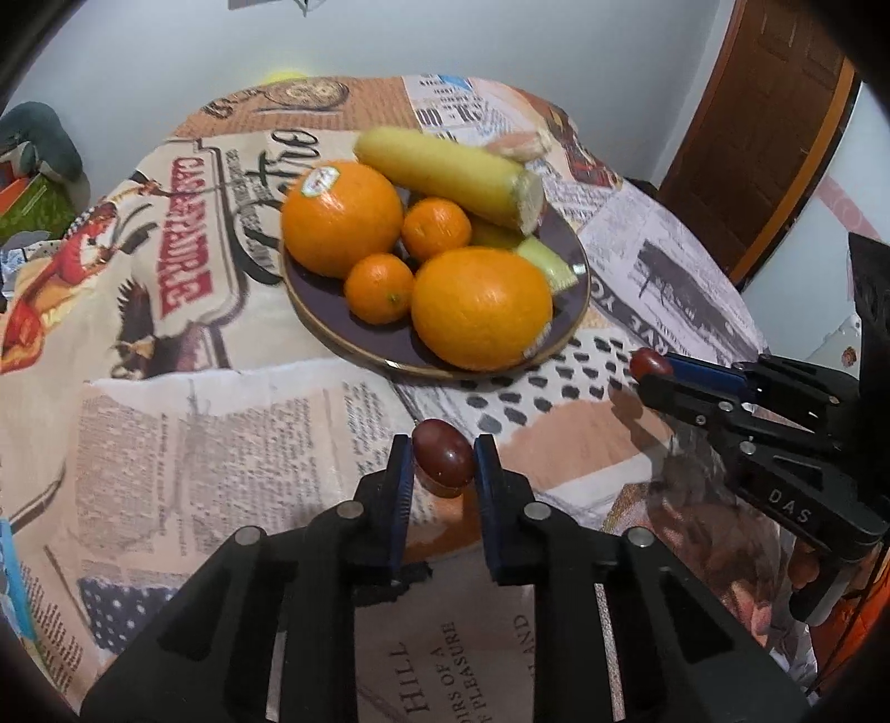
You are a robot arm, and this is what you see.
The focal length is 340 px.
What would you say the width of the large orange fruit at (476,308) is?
about 59 mm

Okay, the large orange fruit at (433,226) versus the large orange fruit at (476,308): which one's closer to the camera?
the large orange fruit at (476,308)

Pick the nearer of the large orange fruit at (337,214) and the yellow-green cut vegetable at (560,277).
the large orange fruit

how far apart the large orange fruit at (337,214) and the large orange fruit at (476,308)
about 77 mm

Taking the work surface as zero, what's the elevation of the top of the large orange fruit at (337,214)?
about 62 mm

